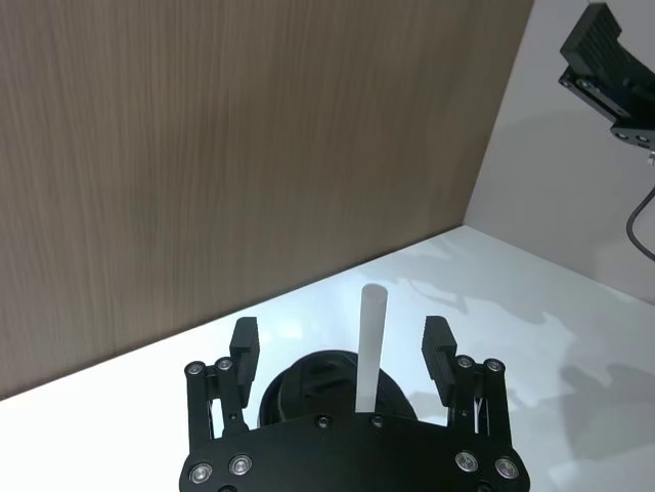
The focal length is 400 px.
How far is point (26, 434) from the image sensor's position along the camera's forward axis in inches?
11.09

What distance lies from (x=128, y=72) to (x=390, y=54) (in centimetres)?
28.9

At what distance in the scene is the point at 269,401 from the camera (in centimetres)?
22.0

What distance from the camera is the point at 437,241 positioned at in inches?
28.50

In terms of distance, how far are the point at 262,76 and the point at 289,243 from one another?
0.610ft

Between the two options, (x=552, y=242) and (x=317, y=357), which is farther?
(x=552, y=242)

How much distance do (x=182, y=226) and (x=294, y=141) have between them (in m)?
0.137

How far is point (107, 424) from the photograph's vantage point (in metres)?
0.298

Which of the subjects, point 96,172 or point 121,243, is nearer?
point 96,172

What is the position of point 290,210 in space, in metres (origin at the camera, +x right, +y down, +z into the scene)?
(-0.040, -0.041, 0.442)

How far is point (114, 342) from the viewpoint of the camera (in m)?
0.353

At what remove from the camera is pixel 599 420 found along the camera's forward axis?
38.8cm

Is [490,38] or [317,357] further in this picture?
[490,38]

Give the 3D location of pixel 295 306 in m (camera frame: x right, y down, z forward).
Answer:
(-0.036, 0.068, 0.468)

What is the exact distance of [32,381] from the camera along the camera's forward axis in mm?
312

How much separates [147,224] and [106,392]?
139 millimetres

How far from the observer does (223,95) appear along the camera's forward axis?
1.073 feet

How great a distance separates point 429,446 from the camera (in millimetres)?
126

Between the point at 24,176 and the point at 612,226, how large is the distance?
0.759 m

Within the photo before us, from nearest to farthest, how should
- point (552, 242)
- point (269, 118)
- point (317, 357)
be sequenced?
point (317, 357), point (269, 118), point (552, 242)

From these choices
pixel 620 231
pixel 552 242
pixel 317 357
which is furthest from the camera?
pixel 552 242

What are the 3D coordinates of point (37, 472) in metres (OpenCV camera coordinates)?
(-0.189, 0.146, 0.261)
